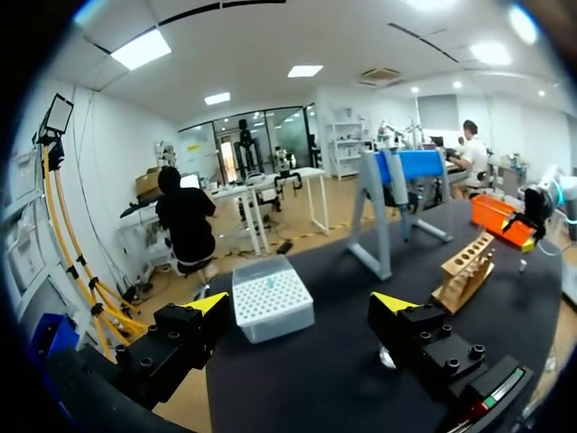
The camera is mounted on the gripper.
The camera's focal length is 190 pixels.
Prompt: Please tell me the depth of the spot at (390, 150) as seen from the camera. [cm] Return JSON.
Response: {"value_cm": 33.5}

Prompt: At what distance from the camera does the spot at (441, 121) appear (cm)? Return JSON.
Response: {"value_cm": 384.3}

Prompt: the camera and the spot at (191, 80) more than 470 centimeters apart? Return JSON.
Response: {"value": false}

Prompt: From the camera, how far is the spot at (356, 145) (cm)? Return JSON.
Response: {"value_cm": 450.6}

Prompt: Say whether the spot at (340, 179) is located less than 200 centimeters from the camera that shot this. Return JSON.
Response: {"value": false}

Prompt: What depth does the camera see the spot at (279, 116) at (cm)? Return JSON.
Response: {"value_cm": 514.7}

